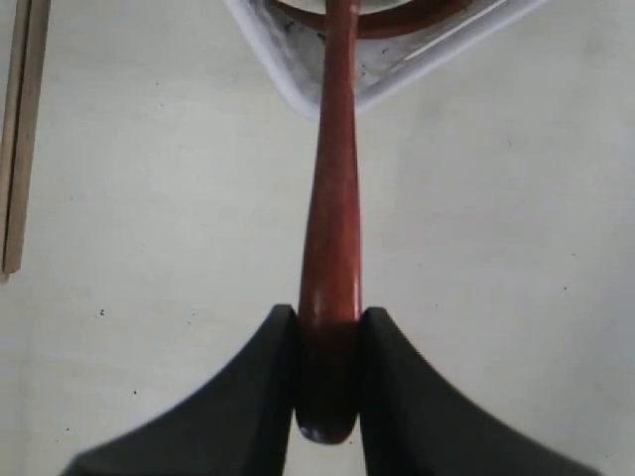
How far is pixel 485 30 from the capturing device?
0.16 meters

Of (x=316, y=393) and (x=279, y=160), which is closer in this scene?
(x=316, y=393)

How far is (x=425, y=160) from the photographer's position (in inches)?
10.33

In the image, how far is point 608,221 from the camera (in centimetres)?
26.8

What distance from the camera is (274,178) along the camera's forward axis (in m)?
0.27

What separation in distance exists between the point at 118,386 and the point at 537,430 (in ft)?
0.85

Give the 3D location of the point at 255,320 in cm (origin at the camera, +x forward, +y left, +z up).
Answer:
(28.9, 3.6, -6.0)

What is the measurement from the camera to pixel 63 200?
273 mm

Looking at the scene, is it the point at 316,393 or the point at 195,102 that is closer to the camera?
the point at 316,393

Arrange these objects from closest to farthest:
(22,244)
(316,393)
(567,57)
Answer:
(316,393)
(567,57)
(22,244)

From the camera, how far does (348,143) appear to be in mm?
113

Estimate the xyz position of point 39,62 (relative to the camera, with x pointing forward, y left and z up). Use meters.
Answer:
(0.254, 0.142, 0.080)

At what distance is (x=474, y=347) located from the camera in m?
0.29

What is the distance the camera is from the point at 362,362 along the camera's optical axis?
0.343 ft

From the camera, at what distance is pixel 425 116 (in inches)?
10.09

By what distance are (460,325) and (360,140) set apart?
123 mm

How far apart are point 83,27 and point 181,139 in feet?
0.23

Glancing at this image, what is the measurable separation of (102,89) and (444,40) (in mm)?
178

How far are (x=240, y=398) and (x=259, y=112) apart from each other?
0.20 meters

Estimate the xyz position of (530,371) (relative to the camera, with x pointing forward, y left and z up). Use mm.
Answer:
(293, -127, -90)

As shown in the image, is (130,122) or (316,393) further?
(130,122)

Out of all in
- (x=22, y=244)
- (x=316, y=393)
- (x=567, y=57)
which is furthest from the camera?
(x=22, y=244)

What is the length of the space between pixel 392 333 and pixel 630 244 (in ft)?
0.76
